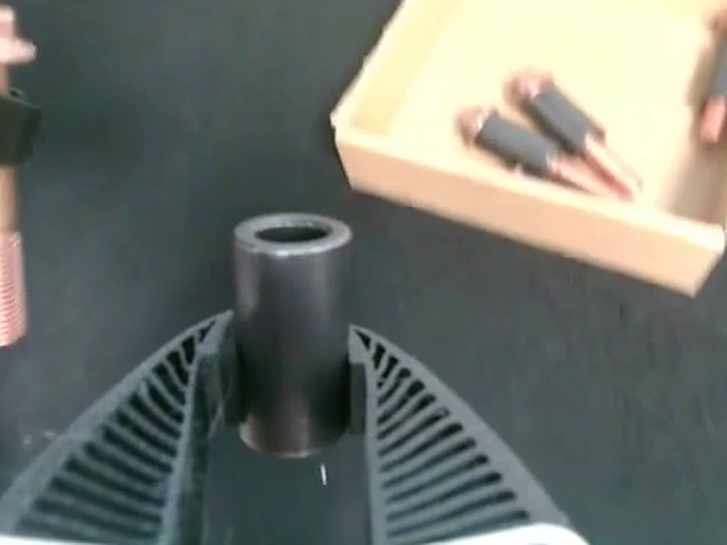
> Check the length of the black sleeve. (in cm) Digits only.
4.2
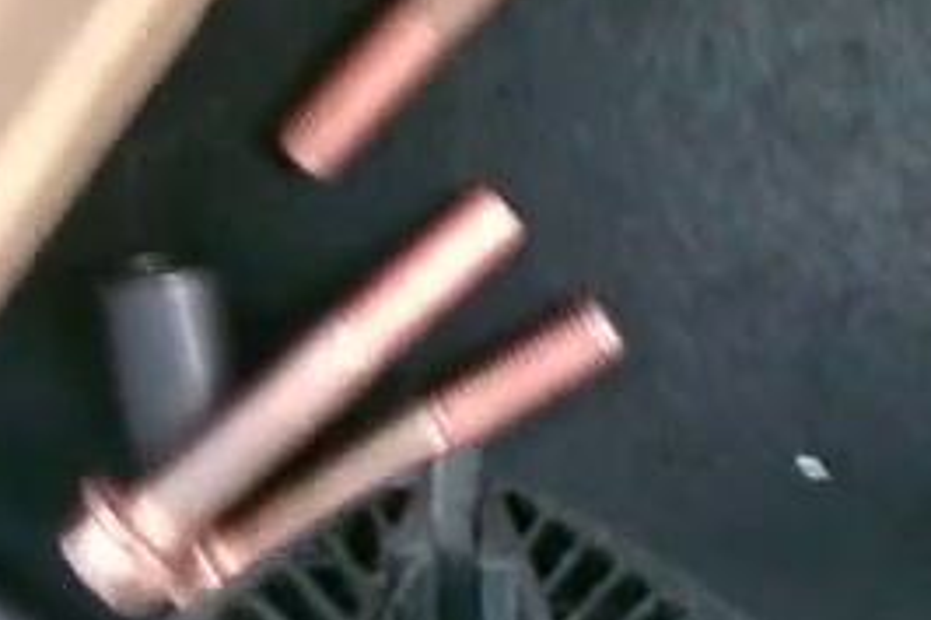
> Check the length of the sleeve. (in cm) Digits only.
2.6
